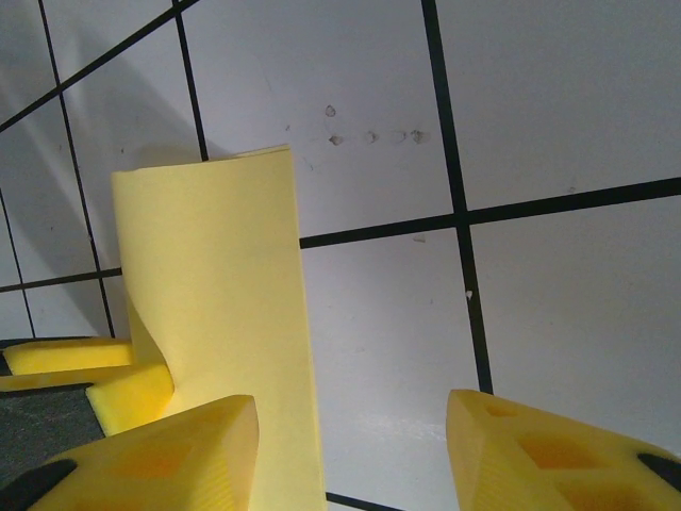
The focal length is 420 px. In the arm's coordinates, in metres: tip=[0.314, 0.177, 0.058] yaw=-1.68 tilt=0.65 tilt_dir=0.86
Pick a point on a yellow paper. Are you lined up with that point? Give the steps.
Yellow paper: pixel (209, 229)
Spot straight below the gripper: (428, 352)
Gap right in the image ≈ -0.095 m
Gap up in the image ≈ 0.038 m
Image right, in the arm's axes = (cos(yaw), sin(yaw)) = (cos(-1.68), sin(-1.68)) = (-0.109, -0.994)
Image up, in the arm's axes = (-sin(yaw), cos(yaw)) = (0.994, -0.109)
Move = gap right · image right + gap up · image up = -0.095 · (-0.109, -0.994) + 0.038 · (0.994, -0.109) = (0.048, 0.090) m
Target = tip + move = (0.314, 0.177) + (0.048, 0.090) = (0.362, 0.267) m
Distance to move = √(0.048² + 0.090²) = 0.102 m
Lined up (within 0.02 m)? 0.102 ≥ 0.02, so no
